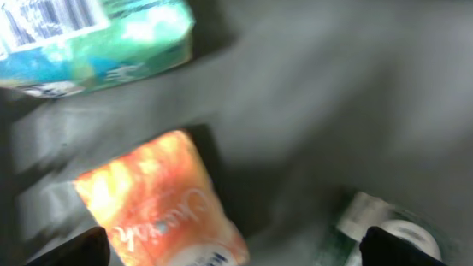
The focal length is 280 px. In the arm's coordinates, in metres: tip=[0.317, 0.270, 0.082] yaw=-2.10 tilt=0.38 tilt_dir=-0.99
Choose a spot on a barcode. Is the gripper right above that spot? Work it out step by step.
Barcode: pixel (49, 15)
Going straight down, the gripper lands at: (217, 209)
Gap right in the picture ≈ -0.057 m
Gap up in the picture ≈ 0.074 m
Picture right, in the arm's axes = (cos(yaw), sin(yaw)) = (cos(-2.10), sin(-2.10)) = (-0.505, -0.863)
Picture up, in the arm's axes = (-sin(yaw), cos(yaw)) = (0.863, -0.505)
Move = gap right × picture right + gap up × picture up = -0.057 × (-0.505, -0.863) + 0.074 × (0.863, -0.505) = (0.093, 0.012) m
New position = tip + move = (0.317, 0.270) + (0.093, 0.012) = (0.410, 0.282) m
Length of the move = √(0.093² + 0.012²) = 0.094 m
Lined up (within 0.02 m)? 0.094 ≥ 0.02, so no
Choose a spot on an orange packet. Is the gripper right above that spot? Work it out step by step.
Orange packet: pixel (148, 196)
Going straight down, the gripper lands at: (217, 209)
Gap right in the picture ≈ -0.031 m
Gap up in the picture ≈ 0.007 m
Picture right, in the arm's axes = (cos(yaw), sin(yaw)) = (cos(-2.10), sin(-2.10)) = (-0.505, -0.863)
Picture up, in the arm's axes = (-sin(yaw), cos(yaw)) = (0.863, -0.505)
Move = gap right × picture right + gap up × picture up = -0.031 × (-0.505, -0.863) + 0.007 × (0.863, -0.505) = (0.022, 0.023) m
New position = tip + move = (0.317, 0.270) + (0.022, 0.023) = (0.339, 0.293) m
Length of the move = √(0.022² + 0.023²) = 0.032 m
Lined up (within 0.02 m)? 0.032 ≥ 0.02, so no
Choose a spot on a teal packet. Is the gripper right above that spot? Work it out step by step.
Teal packet: pixel (53, 44)
Going straight down, the gripper lands at: (217, 209)
Gap right in the picture ≈ -0.057 m
Gap up in the picture ≈ 0.066 m
Picture right, in the arm's axes = (cos(yaw), sin(yaw)) = (cos(-2.10), sin(-2.10)) = (-0.505, -0.863)
Picture up, in the arm's axes = (-sin(yaw), cos(yaw)) = (0.863, -0.505)
Move = gap right × picture right + gap up × picture up = -0.057 × (-0.505, -0.863) + 0.066 × (0.863, -0.505) = (0.086, 0.016) m
New position = tip + move = (0.317, 0.270) + (0.086, 0.016) = (0.403, 0.286) m
Length of the move = √(0.086² + 0.016²) = 0.087 m
Lined up (within 0.02 m)? 0.087 ≥ 0.02, so no
